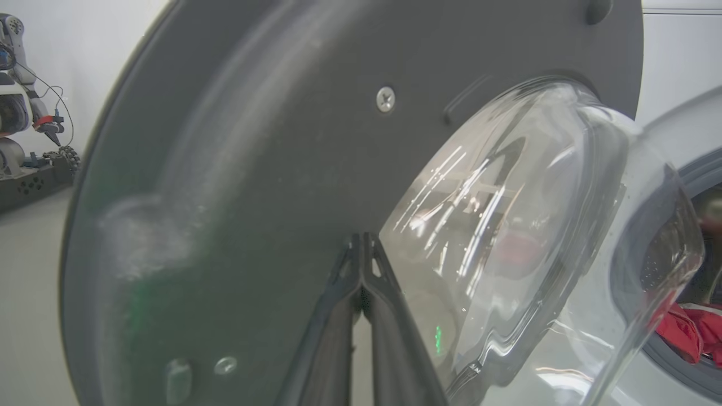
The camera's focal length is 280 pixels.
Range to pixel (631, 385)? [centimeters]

It's about 38.7 centimeters away.

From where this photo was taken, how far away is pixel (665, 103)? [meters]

0.288 meters or so.

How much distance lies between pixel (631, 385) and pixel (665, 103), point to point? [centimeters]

39.5 centimeters

